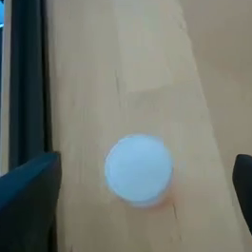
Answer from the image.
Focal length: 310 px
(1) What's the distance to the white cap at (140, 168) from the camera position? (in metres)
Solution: The depth is 0.118 metres.
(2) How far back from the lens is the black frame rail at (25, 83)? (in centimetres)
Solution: That's 19.2 centimetres.
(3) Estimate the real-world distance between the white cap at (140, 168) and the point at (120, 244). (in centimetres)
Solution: approx 6.9 centimetres
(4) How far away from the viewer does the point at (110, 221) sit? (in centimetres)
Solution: Its depth is about 17.2 centimetres.
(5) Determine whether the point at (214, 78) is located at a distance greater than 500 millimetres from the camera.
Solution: no
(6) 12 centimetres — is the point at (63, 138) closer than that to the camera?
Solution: no
